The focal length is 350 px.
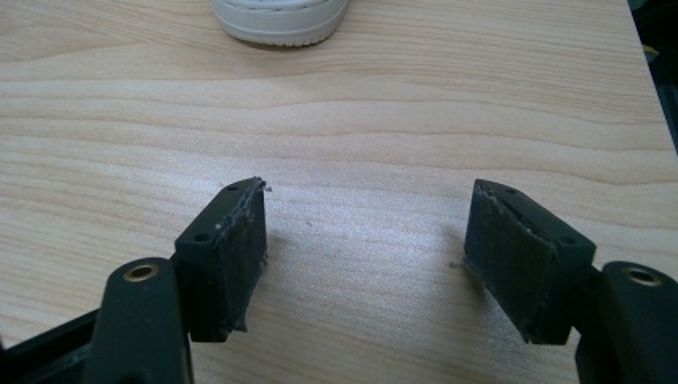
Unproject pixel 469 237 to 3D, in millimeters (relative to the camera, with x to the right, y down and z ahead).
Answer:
(36, 13, 96)

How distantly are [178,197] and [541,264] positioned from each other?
4.14 inches

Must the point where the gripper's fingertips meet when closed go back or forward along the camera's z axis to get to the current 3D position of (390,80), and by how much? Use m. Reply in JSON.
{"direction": "forward", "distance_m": 0.030}

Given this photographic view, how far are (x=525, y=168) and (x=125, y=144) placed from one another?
0.470 ft

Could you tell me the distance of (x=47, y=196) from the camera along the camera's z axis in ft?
0.378

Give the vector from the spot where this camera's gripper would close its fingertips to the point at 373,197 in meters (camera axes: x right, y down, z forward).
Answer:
(0.003, -0.005, 0.004)

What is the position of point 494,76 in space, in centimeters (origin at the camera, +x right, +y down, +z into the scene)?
(6.5, -4.8, 14.4)

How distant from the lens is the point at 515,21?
161 millimetres

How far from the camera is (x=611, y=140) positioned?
0.421 ft

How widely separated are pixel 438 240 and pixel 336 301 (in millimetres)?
37

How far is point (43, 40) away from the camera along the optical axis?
152 mm

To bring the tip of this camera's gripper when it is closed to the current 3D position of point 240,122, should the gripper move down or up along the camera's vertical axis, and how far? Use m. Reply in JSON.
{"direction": "up", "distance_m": 0.033}

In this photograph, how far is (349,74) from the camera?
143mm

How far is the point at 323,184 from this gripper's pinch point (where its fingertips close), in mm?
17

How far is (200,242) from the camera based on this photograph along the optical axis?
0.201 feet

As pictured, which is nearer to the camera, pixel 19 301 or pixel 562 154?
pixel 19 301

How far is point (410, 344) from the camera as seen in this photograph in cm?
9.4

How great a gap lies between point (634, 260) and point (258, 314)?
115 millimetres

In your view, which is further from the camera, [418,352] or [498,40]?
[498,40]

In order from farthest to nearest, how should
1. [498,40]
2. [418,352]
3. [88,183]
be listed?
[498,40], [88,183], [418,352]

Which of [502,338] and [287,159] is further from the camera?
[287,159]

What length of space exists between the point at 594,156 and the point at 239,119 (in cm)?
13.1

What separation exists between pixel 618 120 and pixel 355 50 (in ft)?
0.352

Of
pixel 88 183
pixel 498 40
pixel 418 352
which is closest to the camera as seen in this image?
pixel 418 352

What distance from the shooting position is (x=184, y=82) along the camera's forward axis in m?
0.141

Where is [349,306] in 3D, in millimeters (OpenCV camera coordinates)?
(3, 33, 99)

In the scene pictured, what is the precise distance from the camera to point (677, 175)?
0.398 feet
